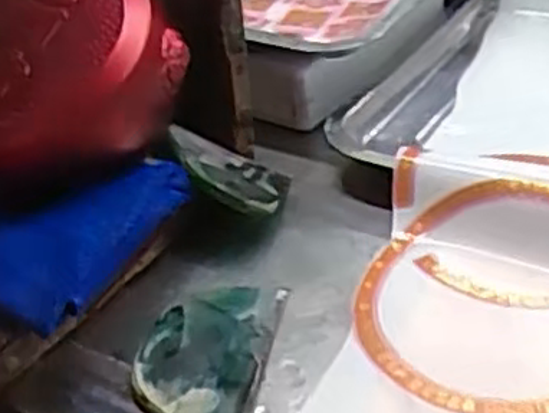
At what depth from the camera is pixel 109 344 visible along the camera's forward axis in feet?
1.488

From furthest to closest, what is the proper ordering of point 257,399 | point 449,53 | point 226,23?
point 449,53 > point 226,23 > point 257,399

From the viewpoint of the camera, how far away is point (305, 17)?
0.607 metres

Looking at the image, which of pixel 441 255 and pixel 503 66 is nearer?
pixel 441 255

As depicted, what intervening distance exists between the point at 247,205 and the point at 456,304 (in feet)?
0.400

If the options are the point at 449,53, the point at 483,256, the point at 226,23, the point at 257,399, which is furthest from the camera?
the point at 449,53

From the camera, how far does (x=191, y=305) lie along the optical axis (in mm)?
459

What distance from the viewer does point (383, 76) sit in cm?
56.9

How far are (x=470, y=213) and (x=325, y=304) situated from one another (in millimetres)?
89

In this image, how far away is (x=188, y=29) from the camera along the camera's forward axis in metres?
0.499

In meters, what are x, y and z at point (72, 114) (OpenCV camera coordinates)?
(-0.100, -0.046, 0.457)

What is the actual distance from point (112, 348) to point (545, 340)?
206 millimetres

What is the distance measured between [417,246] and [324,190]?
0.084 meters

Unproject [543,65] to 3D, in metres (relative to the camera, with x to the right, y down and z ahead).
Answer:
(0.188, -0.098, 0.624)

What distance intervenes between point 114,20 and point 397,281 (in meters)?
0.195

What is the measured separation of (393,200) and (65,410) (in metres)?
0.200

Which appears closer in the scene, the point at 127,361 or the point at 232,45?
the point at 127,361

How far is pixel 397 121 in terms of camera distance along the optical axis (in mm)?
564

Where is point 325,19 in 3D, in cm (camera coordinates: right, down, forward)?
(3.4, -12.4, 59.9)

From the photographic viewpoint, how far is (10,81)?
18.13 inches

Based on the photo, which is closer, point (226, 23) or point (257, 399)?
point (257, 399)

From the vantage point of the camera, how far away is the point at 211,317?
1.481 ft

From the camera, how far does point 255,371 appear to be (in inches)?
16.63
